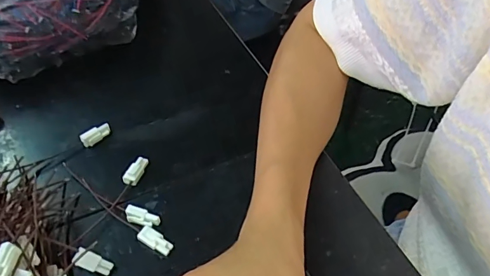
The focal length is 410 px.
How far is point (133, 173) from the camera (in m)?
0.322
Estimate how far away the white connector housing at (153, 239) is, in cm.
28.9
